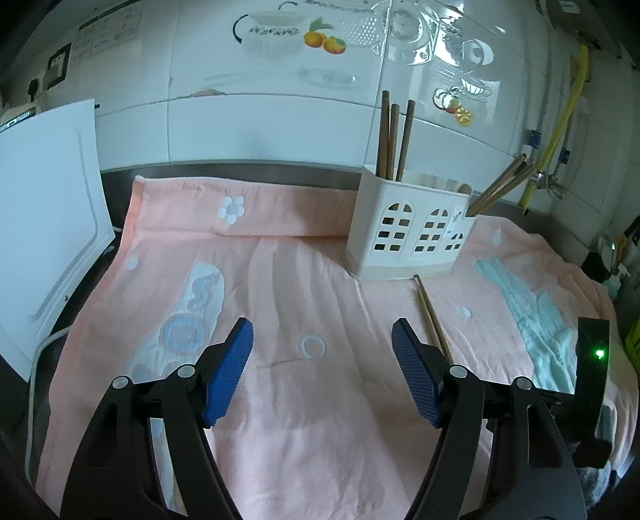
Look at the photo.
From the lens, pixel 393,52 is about 27.2 cm away.
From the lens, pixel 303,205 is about 36.9 cm away.
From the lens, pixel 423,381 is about 7.8 cm away.
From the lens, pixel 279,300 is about 28.3 cm away.
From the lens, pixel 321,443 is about 15.7 cm away.
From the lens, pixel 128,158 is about 30.5 cm away.
